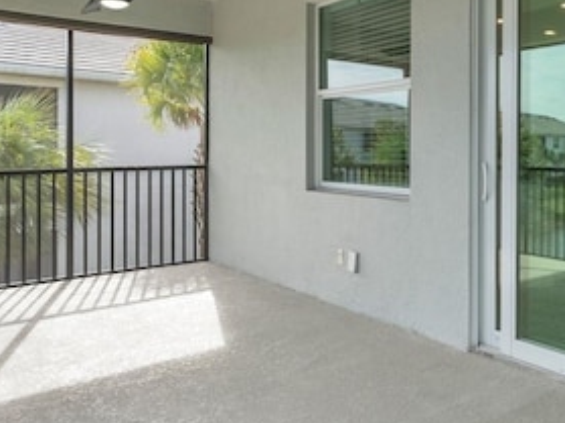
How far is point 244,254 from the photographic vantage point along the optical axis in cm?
549

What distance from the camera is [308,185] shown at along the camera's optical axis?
460cm

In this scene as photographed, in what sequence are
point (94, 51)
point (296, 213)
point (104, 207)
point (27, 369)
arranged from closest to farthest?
point (27, 369)
point (296, 213)
point (104, 207)
point (94, 51)

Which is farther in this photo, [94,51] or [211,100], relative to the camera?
[94,51]

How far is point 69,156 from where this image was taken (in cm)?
541

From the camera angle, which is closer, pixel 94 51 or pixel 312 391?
pixel 312 391

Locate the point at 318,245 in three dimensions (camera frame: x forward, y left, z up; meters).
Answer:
(4.47, -0.28, -0.24)

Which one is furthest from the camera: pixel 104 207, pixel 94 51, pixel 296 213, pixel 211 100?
pixel 94 51

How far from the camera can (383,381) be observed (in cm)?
292

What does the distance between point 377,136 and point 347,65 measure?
0.60 m

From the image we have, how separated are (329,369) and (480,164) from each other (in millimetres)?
1289

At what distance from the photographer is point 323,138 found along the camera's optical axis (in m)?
4.58

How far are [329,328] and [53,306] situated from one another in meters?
1.99

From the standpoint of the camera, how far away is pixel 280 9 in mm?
4750

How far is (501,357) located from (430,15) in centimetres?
190

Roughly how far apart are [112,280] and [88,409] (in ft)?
8.42

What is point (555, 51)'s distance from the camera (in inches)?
106

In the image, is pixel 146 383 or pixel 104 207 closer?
pixel 146 383

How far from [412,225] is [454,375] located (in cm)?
96

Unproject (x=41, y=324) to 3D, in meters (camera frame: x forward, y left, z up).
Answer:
(4.23, 1.42, -0.67)

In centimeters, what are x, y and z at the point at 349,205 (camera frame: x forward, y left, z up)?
(412, -46, 4)

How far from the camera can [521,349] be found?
2983 mm

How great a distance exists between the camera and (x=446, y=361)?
311 centimetres
